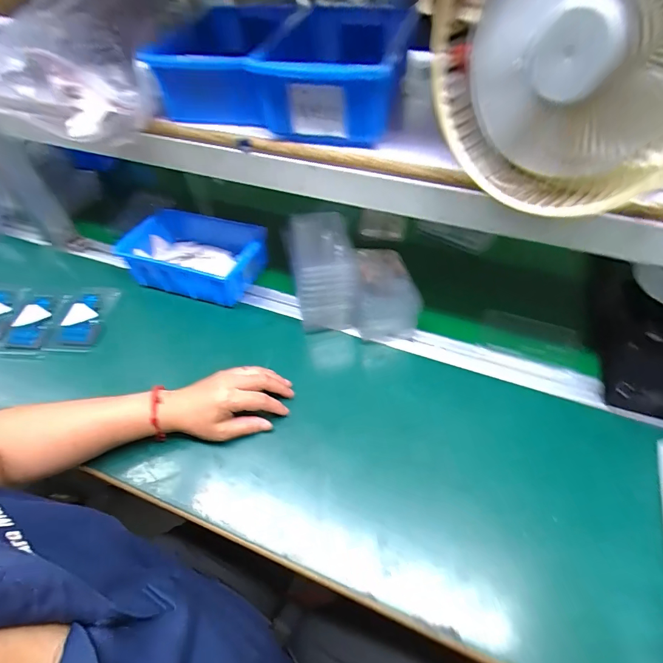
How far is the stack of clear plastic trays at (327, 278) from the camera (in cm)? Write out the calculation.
Opposite edges: (317, 212), (334, 330)
True span ≈ 17.0 cm
Span in the image = √((334 − 317)² + (330 − 212)²) = 119 px
Focal length ≈ 380 px
Distance from the camera = focal length × true span ÷ span in the image = 380 × 17.0 ÷ 119 = 54.3 cm
